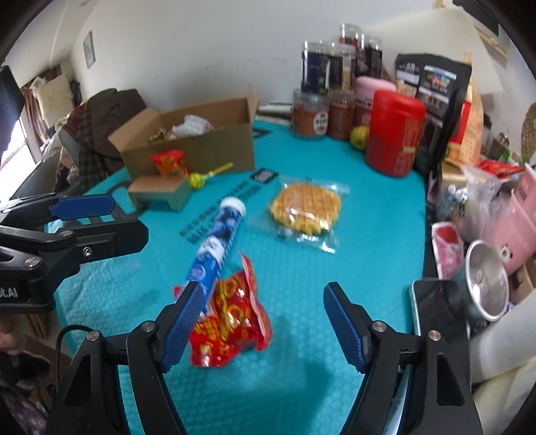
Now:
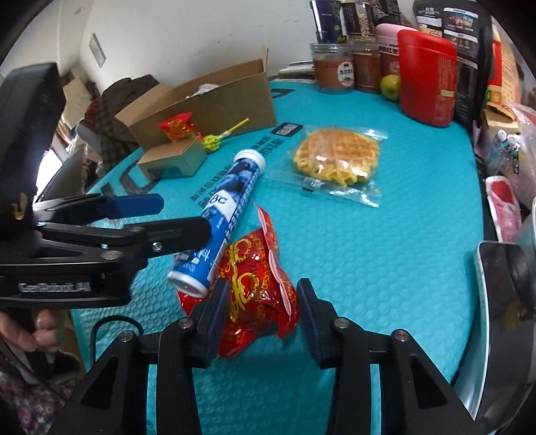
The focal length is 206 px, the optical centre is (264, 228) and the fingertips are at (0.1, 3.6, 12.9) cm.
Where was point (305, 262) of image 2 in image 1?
[279, 293]
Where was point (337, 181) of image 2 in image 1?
[305, 231]
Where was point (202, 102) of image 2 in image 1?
[194, 144]
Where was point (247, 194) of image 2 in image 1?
[232, 239]
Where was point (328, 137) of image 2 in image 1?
[300, 192]
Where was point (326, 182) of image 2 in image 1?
[296, 232]
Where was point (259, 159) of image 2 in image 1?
[241, 207]
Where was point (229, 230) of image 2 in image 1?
[220, 270]
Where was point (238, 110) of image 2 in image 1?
[223, 154]
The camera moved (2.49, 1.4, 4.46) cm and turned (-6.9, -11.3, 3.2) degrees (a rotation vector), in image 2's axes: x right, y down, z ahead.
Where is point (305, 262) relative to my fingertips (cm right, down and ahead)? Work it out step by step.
Same point in image 1: (279, 293)
Lens distortion: small
Without the rotation = (279, 293) rotated by (6.9, 11.3, -3.2) degrees = (323, 266)
Parallax in x = 323 − 305 = 18 px
Pixels from centre = 323 − 264 = 59 px
Depth = (focal length × move right − pixels from centre × move ahead) / parallax = (206 × 2.49 − 59 × 4.46) / 18 = (512.94 − 263.14) / 18 = 249.8 / 18 = 13.9 cm
Right of the camera = (x − centre x) × depth / focal length = (305 − 264) × 13.9 / 206 = 2.8 cm
Down from the camera = (y − centre y) × depth / focal length = (262 − 228) × 13.9 / 206 = 2.3 cm
From the fingertips = (right, down, depth) − fingertips = (2.8, 2.3, 13.9) − (0.1, 3.6, 12.9) = (2.7, -1.3, 1.0) cm
Would closing now pinch that exact spot? maybe
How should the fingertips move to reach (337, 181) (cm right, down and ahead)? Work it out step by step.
Same point in image 1: (305, 231)
Lens distortion: too large to triangulate
Depth by eye ≈ 16.4 cm
Right of the camera ≈ 6.2 cm
Down from the camera ≈ -4.0 cm
From the fingertips = (right, down, depth) − fingertips = (6.2, -4.0, 16.4) − (0.1, 3.6, 12.9) = (6.1, -7.6, 3.5) cm
Would closing now pinch that exact spot? no
